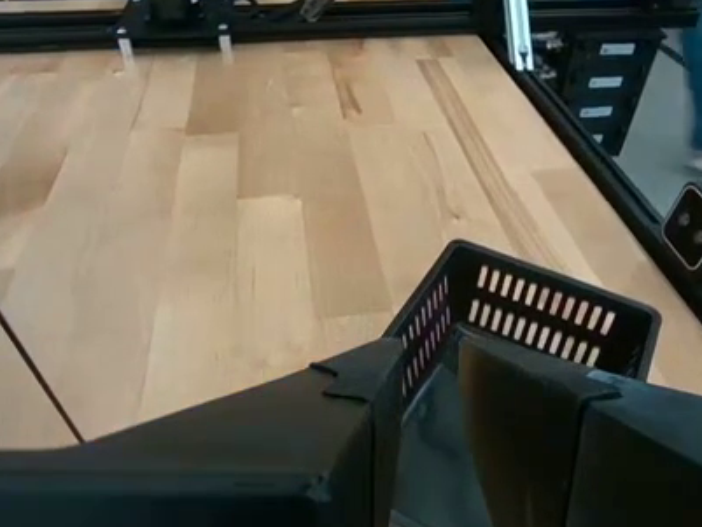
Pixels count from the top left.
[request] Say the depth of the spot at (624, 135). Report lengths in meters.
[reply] It's 0.81m away.
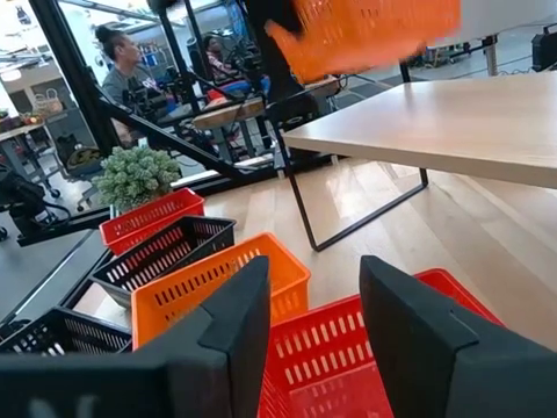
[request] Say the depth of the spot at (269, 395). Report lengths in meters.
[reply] It's 0.25m away.
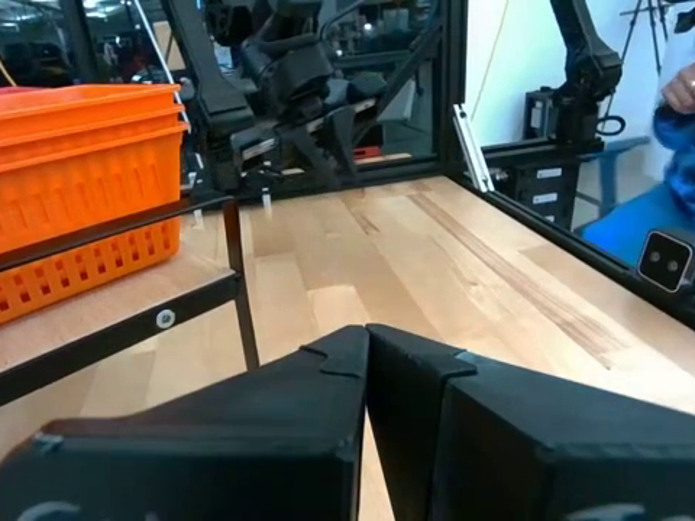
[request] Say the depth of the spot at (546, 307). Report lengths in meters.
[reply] It's 0.43m away.
